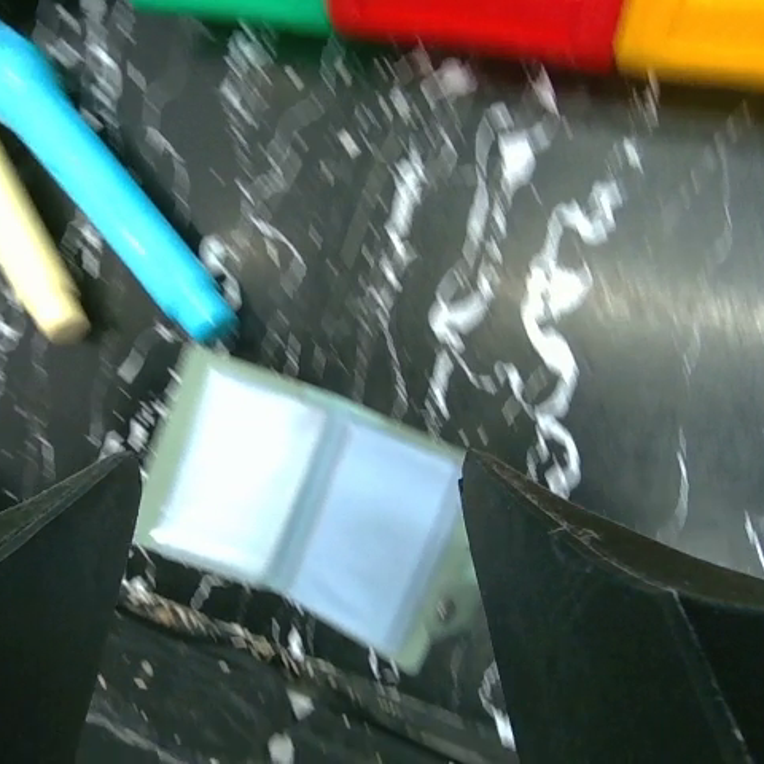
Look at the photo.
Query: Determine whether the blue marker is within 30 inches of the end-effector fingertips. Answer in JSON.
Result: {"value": true}
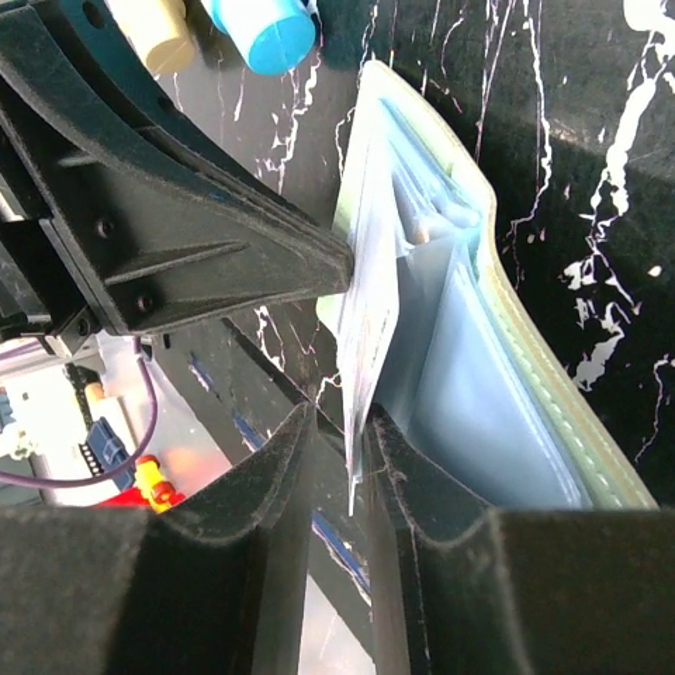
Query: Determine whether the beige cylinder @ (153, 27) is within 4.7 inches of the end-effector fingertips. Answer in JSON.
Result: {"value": false}
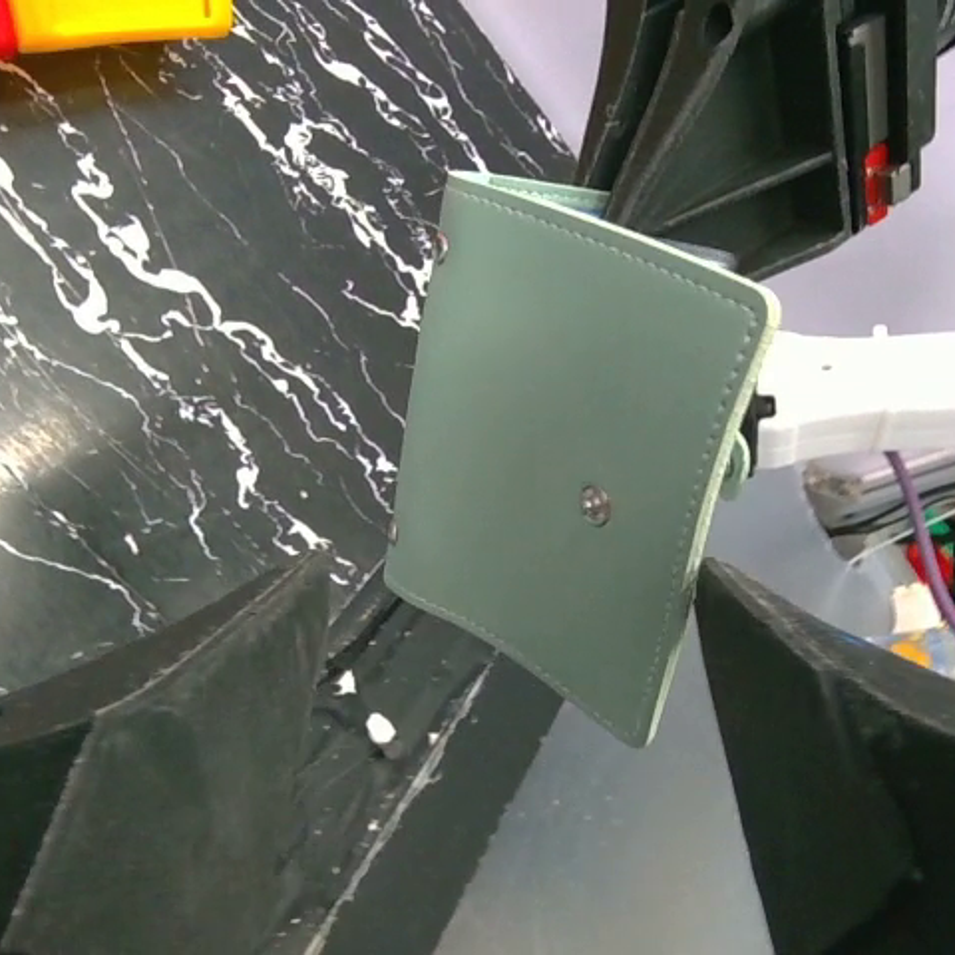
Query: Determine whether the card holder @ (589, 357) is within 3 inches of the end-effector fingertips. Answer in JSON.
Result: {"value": true}
